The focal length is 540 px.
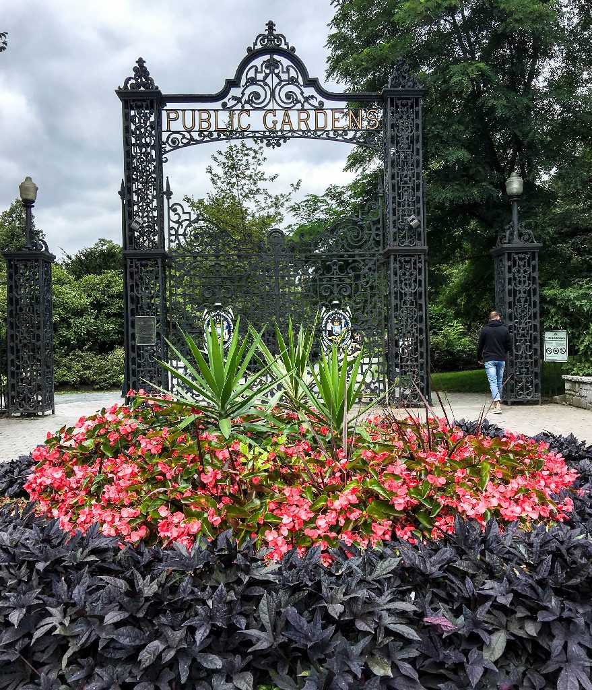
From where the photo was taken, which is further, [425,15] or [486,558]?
[425,15]

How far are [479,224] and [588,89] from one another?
3849 millimetres

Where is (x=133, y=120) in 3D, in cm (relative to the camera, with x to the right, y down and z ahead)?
(-284, -392, 944)

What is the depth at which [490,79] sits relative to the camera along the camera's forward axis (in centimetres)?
1246

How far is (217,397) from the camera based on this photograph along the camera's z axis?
302cm

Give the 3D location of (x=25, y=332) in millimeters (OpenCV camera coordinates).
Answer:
(-4919, -226, 9797)

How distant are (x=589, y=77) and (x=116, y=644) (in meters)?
15.4

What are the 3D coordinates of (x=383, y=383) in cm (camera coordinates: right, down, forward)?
(154, 67, 947)

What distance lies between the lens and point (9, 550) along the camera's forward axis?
2055mm

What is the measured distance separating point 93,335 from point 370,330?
39.0ft

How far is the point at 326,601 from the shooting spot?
1.73 metres

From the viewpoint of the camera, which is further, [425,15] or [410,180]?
[425,15]

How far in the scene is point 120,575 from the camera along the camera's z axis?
1.92m

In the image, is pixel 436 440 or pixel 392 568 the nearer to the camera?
pixel 392 568

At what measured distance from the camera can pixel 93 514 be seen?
2.44 metres

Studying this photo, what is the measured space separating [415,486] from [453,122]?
456 inches

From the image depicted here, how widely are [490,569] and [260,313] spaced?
8177 millimetres

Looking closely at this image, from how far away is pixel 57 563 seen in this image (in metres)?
2.01

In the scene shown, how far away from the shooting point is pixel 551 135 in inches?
483

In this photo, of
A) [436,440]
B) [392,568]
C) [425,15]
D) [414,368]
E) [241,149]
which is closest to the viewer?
[392,568]

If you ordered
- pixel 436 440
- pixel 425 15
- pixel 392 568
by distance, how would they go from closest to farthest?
1. pixel 392 568
2. pixel 436 440
3. pixel 425 15

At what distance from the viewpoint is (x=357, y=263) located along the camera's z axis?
978 centimetres

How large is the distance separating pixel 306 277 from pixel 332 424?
7109 mm
